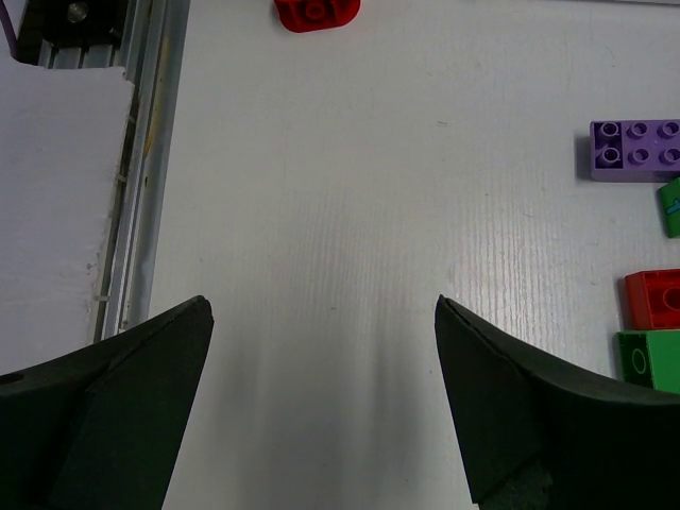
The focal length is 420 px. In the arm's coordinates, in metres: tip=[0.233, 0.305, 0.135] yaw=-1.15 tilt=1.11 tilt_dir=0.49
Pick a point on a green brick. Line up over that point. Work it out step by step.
Green brick: at (650, 353)
Spot straight below the gripper: (359, 328)
Gap right in the image ≈ 0.152 m
Gap up in the image ≈ -0.015 m
Image right, in the arm's axes = (cos(yaw), sin(yaw)) = (cos(-1.15), sin(-1.15)) = (0.408, -0.913)
Image up, in the arm's axes = (-sin(yaw), cos(yaw)) = (0.913, 0.408)
Move = gap right × image right + gap up × image up = 0.152 × (0.408, -0.913) + (-0.015) × (0.913, 0.408) = (0.048, -0.145) m
Goal = tip + move = (0.233, 0.305) + (0.048, -0.145) = (0.281, 0.160) m
Length of the move = √(0.048² + (-0.145)²) = 0.153 m
Already lined up (within 0.02 m)? 0.153 ≥ 0.02, so no
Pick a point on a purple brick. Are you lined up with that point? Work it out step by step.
Purple brick: at (631, 151)
Spot straight below the gripper: (359, 328)
Gap right in the image ≈ 0.163 m
Gap up in the image ≈ 0.099 m
Image right, in the arm's axes = (cos(yaw), sin(yaw)) = (cos(-1.15), sin(-1.15)) = (0.408, -0.913)
Image up, in the arm's axes = (-sin(yaw), cos(yaw)) = (0.913, 0.408)
Move = gap right × image right + gap up × image up = 0.163 × (0.408, -0.913) + 0.099 × (0.913, 0.408) = (0.157, -0.108) m
Goal = tip + move = (0.233, 0.305) + (0.157, -0.108) = (0.390, 0.197) m
Length of the move = √(0.157² + (-0.108)²) = 0.191 m
Lined up (within 0.02 m)? 0.191 ≥ 0.02, so no
